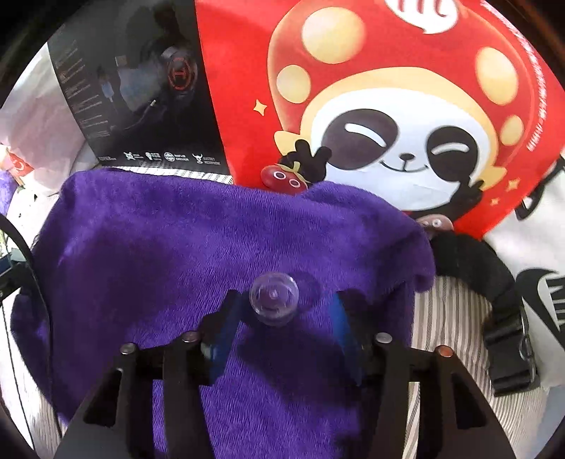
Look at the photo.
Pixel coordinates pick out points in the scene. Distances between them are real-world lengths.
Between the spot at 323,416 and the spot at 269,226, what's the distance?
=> 11.9 cm.
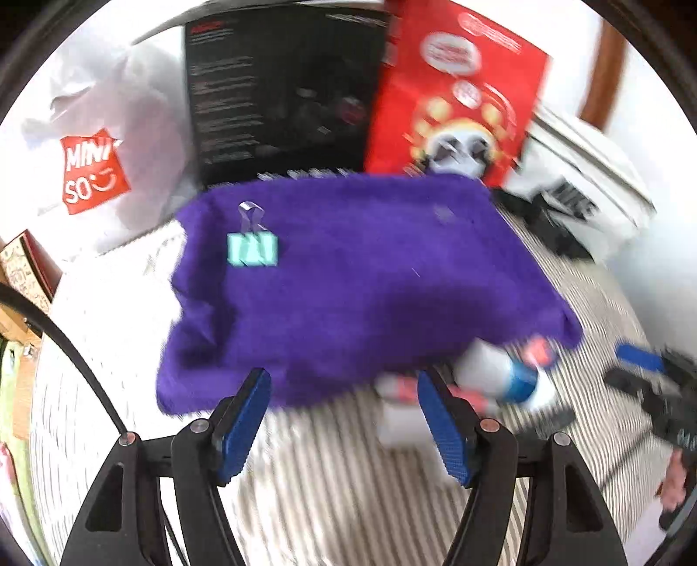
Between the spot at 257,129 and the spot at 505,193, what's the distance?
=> 35.9 cm.
